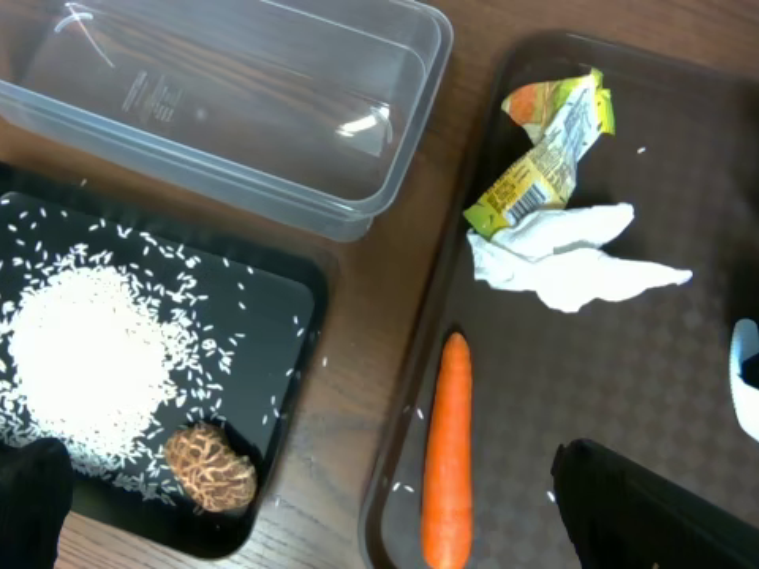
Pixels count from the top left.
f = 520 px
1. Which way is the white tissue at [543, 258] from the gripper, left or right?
Right.
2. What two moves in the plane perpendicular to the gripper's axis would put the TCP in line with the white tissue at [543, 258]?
Right by 5.7 inches; down by 2.2 inches.
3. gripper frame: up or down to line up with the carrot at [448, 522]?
Down.
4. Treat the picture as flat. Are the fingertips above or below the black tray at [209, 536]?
Above.
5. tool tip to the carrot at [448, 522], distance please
9.5 inches.
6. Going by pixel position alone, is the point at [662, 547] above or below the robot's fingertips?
Below.
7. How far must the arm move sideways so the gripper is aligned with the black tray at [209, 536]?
Left by 2.7 inches.
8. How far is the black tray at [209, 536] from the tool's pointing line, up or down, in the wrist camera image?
Down by 8.3 inches.
